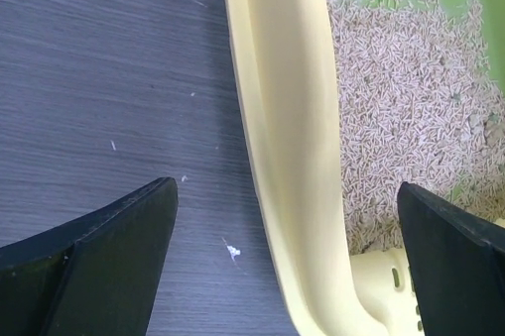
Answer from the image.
Operator: How much lateral travel brings the tool tip in line with the litter box located at 352,305?
a: left by 1.4 inches b: right by 1.4 inches
Robot: b
